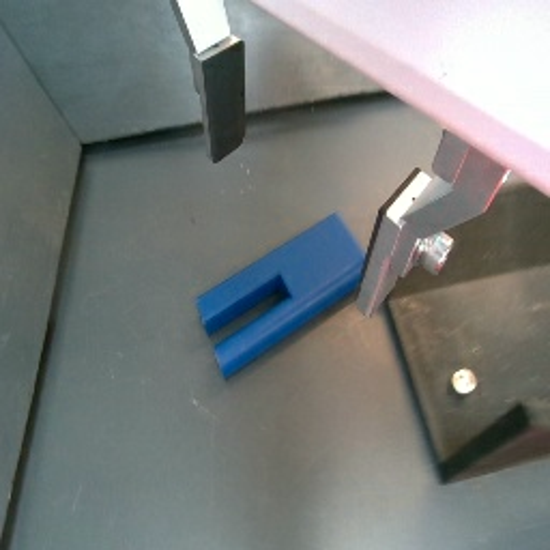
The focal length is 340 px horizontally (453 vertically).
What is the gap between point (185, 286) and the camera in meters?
0.218

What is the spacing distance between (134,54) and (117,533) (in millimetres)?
249

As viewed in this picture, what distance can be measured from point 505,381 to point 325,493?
0.105 meters

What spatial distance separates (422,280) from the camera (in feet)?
0.654

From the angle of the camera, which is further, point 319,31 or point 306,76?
point 306,76

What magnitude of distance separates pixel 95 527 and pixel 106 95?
0.231m

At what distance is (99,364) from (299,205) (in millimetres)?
152

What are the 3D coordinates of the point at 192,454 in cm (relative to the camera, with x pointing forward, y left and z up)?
(17.3, 4.0, -6.9)

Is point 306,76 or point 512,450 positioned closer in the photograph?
point 512,450

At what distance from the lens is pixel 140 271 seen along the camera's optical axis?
0.224 meters

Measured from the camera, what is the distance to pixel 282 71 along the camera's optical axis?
27.5cm

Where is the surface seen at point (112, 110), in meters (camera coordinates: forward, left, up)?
(0.269, 0.125, 0.101)

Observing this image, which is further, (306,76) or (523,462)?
(306,76)

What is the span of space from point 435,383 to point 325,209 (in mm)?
113

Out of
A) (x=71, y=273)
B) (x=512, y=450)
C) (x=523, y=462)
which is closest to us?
(x=512, y=450)

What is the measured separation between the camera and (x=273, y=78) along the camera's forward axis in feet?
0.901

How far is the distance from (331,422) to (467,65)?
145 millimetres

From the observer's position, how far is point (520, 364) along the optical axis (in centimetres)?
17.9

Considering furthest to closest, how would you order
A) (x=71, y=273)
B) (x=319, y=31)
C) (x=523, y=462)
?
(x=71, y=273)
(x=523, y=462)
(x=319, y=31)

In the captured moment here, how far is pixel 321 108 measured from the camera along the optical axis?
29.1 cm

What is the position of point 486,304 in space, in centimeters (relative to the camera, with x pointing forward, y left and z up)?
(19.5, -12.8, -1.2)

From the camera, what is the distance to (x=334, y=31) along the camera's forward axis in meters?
0.077

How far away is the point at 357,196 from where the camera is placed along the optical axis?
24.6 cm
